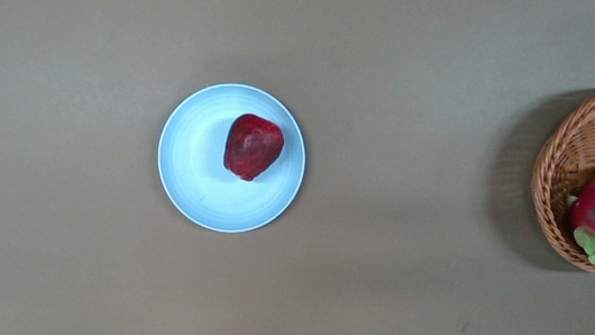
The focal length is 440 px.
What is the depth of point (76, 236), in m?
0.642
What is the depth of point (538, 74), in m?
0.573
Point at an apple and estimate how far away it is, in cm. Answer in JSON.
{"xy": [254, 143], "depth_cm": 51.5}
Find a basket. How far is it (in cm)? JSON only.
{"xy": [564, 169], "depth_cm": 56.3}
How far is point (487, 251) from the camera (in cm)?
62.0
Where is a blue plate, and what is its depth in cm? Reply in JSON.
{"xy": [225, 202], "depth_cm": 61.7}
